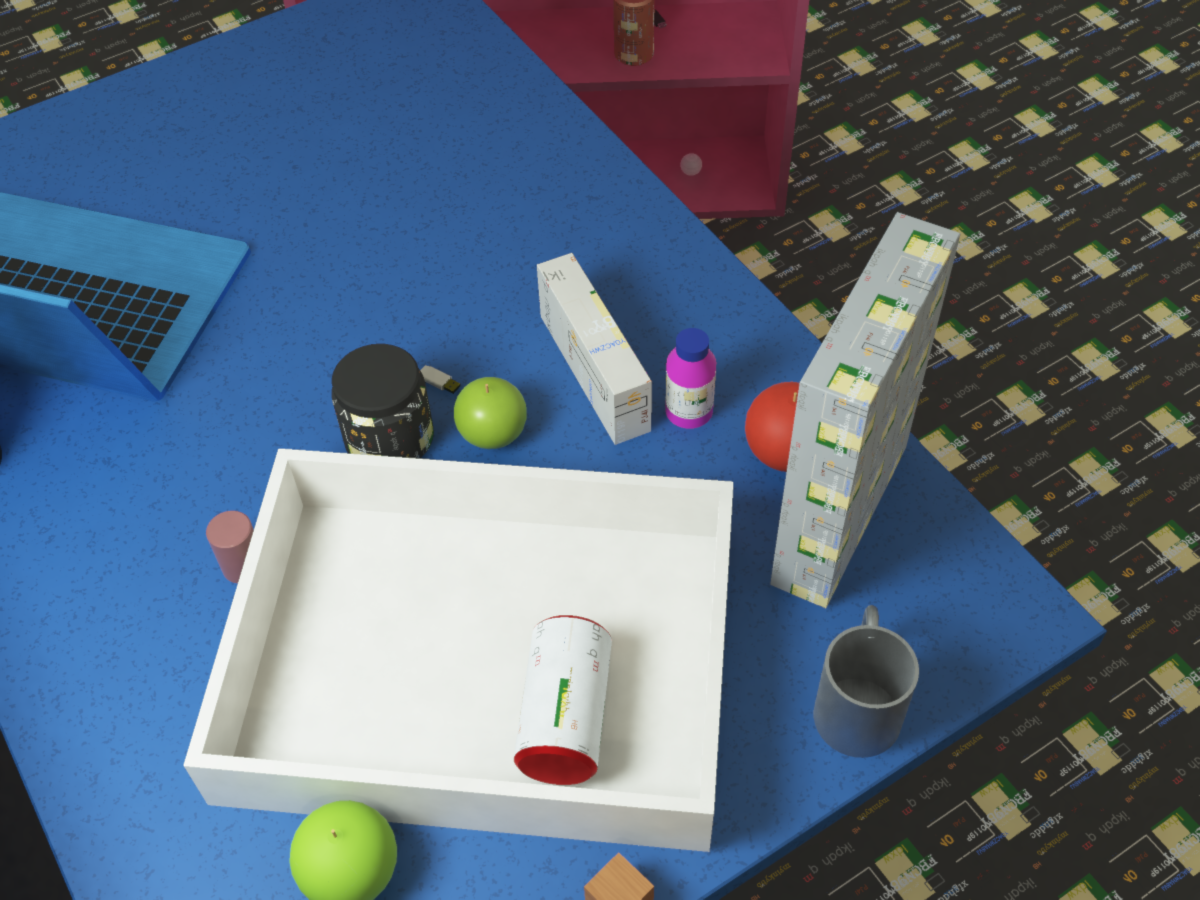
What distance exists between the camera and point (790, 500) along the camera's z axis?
1127 millimetres

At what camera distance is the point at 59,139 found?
1609 mm

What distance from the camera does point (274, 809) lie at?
111.9 centimetres

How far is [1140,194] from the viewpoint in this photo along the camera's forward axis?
258.7cm

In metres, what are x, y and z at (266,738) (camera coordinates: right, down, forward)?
(-0.273, 0.236, 1.157)

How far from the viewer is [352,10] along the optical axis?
174.2 cm

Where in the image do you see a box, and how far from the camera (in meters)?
(595, 349), 1.303 meters

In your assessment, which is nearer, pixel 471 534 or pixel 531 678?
pixel 531 678

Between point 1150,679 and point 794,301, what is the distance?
857 millimetres

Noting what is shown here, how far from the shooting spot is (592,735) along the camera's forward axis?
109.7 cm

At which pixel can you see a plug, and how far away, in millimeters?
(439, 379), 1375 millimeters

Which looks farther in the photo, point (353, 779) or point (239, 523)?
point (239, 523)

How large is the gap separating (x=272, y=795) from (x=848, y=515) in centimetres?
50.2

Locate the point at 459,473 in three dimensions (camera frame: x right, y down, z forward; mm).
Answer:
(-122, 20, 1227)

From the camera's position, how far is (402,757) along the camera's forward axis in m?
1.144

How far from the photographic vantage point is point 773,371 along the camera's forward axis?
1382 mm

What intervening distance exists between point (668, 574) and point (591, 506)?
0.090 m

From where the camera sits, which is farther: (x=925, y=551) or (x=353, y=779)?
(x=925, y=551)

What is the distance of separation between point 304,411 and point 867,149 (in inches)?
63.84
